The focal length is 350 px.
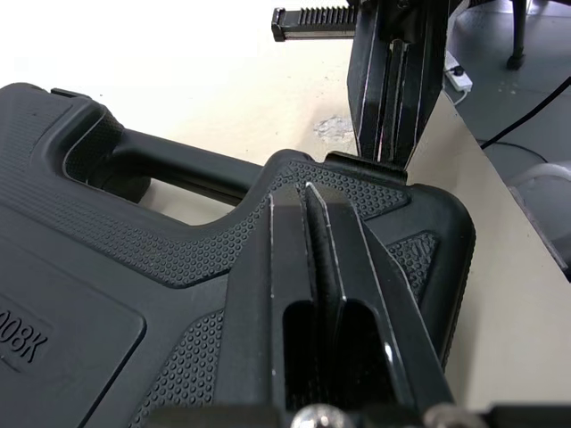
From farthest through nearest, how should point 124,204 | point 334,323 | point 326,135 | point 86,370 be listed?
point 326,135, point 124,204, point 86,370, point 334,323

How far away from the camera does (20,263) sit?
114mm

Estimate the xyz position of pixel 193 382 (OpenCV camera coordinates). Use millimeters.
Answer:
(-22, 40, 83)

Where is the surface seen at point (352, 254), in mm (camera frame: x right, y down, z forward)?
(13, 8, 66)

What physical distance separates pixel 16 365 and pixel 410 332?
104 mm

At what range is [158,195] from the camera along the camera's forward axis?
8.27 inches

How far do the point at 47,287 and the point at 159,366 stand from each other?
0.05 meters

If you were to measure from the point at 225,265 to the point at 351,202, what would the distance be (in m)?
0.04

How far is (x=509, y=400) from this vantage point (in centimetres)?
13.4

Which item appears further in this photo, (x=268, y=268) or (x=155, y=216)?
(x=155, y=216)

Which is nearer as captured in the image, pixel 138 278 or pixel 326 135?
pixel 138 278

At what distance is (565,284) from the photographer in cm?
15.5

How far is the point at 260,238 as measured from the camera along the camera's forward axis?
75mm

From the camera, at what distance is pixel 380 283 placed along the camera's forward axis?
62mm

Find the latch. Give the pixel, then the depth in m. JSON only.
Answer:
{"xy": [366, 165], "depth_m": 0.126}

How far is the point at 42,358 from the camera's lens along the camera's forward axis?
9.5cm

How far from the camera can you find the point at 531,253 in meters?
0.17
